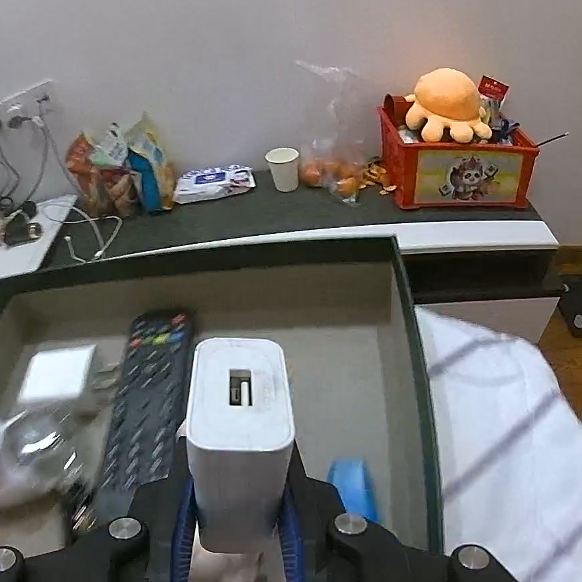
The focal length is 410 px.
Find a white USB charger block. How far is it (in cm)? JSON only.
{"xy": [241, 417], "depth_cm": 8.5}
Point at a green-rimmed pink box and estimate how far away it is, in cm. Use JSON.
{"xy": [417, 391], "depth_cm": 17.0}
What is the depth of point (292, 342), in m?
0.251
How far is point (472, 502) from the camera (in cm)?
17.0
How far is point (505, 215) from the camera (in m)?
0.730
